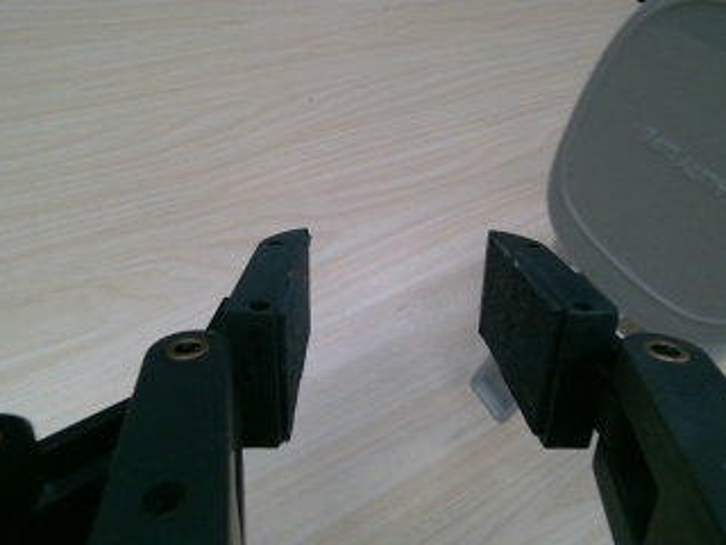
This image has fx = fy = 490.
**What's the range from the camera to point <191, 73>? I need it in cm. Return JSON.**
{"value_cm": 35.8}

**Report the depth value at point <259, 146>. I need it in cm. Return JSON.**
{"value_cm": 32.0}

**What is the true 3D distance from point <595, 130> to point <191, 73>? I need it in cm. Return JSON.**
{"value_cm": 31.0}

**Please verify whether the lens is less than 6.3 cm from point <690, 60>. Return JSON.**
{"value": false}

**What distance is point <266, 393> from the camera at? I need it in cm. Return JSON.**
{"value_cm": 8.4}

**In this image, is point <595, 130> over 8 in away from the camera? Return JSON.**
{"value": false}

